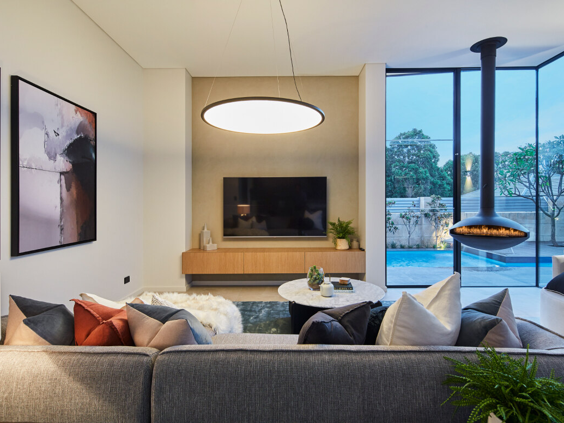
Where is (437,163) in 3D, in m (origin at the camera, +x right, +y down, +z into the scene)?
(2.18, -0.67, 4.13)

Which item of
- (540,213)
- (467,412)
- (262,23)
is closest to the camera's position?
(467,412)

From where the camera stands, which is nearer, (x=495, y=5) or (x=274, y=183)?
(x=495, y=5)

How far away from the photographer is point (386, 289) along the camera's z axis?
4.06 metres

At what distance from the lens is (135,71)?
386 centimetres

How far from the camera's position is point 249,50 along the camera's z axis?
141 inches

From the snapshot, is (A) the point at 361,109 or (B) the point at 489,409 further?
(A) the point at 361,109

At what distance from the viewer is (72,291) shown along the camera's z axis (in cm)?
268

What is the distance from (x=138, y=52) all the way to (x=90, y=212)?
2.07 m

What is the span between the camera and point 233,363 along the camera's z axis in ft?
3.22

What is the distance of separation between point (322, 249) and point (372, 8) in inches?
112

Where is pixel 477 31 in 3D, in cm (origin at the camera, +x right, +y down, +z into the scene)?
(212, -195, 319)

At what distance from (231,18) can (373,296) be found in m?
2.95

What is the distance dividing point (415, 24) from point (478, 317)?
10.2ft

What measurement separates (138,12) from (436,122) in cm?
380

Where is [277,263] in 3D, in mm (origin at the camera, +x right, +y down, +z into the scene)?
(-64, 708, 4057)

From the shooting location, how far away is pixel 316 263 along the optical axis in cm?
403

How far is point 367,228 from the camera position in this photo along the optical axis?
13.1ft

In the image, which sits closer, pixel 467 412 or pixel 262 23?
pixel 467 412

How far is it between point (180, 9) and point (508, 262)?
501cm

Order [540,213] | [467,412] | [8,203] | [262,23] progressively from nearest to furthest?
[467,412] → [8,203] → [262,23] → [540,213]

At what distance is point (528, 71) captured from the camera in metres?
4.07

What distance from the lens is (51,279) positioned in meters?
2.44
